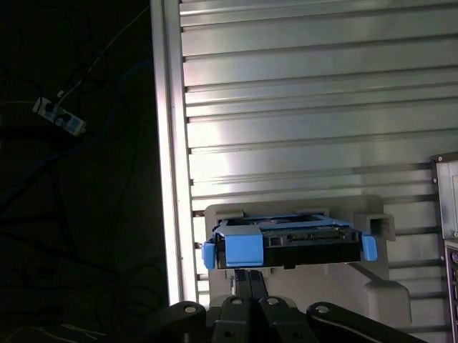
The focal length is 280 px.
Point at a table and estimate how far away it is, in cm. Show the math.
Location: (286, 107)
Opposite edges: (161, 170), (430, 170)
Size in the image = 430 − 161 = 269 px
True size ≈ 33.6 cm
Distance from the camera = focal length × true size ÷ size in the image = 280 × 33.6 ÷ 269 = 35.0 cm
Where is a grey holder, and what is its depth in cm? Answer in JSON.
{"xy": [386, 293], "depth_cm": 20.3}
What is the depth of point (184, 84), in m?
0.362
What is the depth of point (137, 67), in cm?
121.5
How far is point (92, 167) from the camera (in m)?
1.198
